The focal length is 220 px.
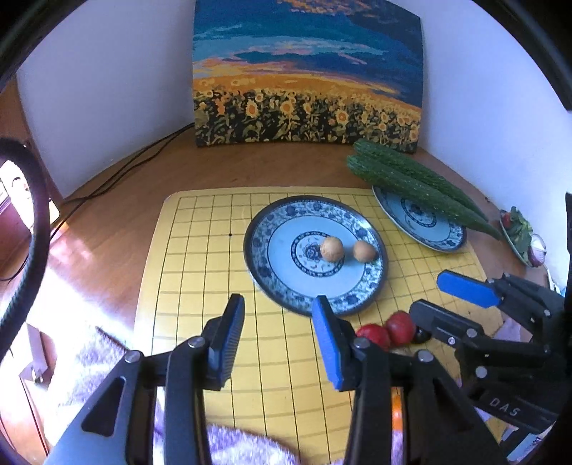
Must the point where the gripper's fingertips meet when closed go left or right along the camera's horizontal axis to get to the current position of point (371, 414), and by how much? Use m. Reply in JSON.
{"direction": "right", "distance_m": 0.026}

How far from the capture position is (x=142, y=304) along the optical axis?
17.7 centimetres

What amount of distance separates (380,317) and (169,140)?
45.5 cm

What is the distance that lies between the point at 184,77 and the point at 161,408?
1.643 feet

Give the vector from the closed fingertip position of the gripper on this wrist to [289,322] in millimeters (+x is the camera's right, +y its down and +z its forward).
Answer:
(11, 33, 51)

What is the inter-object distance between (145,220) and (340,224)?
0.24 meters

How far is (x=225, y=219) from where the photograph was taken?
0.809 ft

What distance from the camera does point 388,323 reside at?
16.1 cm

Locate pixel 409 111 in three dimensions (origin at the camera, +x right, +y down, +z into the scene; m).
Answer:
(0.300, -0.299, 0.361)

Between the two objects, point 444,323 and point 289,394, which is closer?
point 444,323

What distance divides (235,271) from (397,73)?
499mm

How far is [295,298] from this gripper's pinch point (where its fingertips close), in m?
0.06

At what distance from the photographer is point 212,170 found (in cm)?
31.0

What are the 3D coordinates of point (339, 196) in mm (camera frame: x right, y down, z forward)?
(86, -65, 287)

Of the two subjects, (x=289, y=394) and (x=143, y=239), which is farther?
(x=143, y=239)

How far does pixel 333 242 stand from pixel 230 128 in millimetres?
282

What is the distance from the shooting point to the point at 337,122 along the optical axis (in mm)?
364

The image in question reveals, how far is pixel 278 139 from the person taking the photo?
370 millimetres

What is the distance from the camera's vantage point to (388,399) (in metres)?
0.05

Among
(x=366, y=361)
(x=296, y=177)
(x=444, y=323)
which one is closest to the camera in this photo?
(x=366, y=361)

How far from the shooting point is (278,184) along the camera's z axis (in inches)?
11.68

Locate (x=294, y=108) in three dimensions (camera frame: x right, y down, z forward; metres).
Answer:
(0.031, -0.243, 0.340)

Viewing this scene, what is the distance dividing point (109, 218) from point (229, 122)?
25.0 cm

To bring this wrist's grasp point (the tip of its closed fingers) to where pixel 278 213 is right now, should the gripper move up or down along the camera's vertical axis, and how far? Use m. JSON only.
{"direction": "up", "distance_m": 0.069}

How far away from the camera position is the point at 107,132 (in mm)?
274

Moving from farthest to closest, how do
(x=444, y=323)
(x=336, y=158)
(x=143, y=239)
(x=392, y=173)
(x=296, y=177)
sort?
(x=336, y=158)
(x=296, y=177)
(x=392, y=173)
(x=143, y=239)
(x=444, y=323)

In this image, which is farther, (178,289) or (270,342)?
(178,289)
